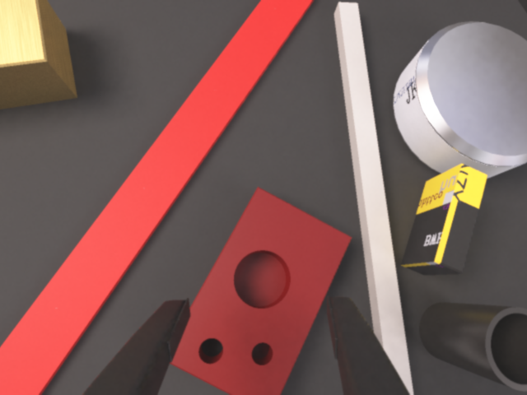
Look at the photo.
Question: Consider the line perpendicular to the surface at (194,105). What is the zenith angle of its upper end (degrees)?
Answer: 0

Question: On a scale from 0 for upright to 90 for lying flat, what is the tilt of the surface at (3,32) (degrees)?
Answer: 90

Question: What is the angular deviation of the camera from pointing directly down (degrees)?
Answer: 14

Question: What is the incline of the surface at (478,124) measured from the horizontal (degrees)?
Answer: 0

